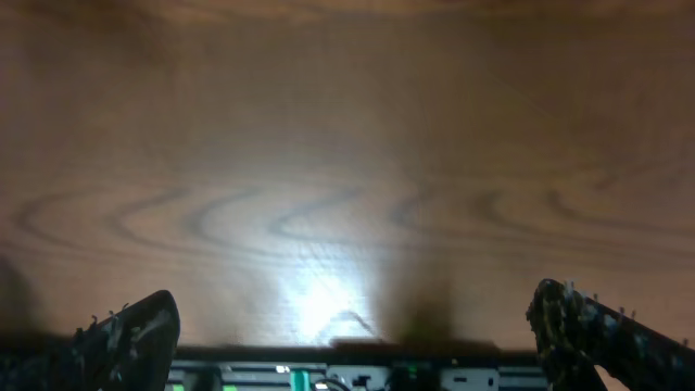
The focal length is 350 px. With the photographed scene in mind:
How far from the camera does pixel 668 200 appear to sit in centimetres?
38.3

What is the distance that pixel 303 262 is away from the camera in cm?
41.3

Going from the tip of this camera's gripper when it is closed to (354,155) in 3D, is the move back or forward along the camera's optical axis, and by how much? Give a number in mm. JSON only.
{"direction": "forward", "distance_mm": 294}

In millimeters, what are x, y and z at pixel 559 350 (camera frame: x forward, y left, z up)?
(82, -51, -37)

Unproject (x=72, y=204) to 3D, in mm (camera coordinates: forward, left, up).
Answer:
(412, 321, -13)

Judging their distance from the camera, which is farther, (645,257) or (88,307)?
(88,307)

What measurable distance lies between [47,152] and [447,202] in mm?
462

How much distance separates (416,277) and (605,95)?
0.920ft

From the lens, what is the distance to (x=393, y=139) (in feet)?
1.260

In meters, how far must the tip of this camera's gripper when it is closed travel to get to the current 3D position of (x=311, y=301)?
0.341

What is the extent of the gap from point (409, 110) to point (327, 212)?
14.4 centimetres

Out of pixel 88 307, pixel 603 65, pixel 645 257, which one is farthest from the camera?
pixel 88 307

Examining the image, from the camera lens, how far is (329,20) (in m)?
0.365

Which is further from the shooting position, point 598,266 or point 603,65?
point 598,266

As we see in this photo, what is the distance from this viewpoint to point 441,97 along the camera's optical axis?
0.374 metres

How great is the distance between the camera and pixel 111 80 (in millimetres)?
385

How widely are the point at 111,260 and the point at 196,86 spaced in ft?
0.771

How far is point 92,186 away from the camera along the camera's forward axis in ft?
1.337

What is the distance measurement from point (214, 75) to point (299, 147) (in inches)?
4.68

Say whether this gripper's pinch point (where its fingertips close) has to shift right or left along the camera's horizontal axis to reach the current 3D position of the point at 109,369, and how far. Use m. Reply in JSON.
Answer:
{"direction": "left", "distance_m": 0.047}

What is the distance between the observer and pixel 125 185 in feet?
1.331

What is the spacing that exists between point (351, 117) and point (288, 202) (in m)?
0.118

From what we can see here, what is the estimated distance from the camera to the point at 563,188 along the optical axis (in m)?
0.385

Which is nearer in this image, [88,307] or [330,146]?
[330,146]

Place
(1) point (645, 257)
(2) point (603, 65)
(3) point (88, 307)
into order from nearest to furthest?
(2) point (603, 65) < (1) point (645, 257) < (3) point (88, 307)

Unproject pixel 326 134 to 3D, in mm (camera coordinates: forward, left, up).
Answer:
(386, 20, 65)

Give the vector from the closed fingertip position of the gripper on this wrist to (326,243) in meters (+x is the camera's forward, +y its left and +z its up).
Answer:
(0.312, 0.020, -0.023)
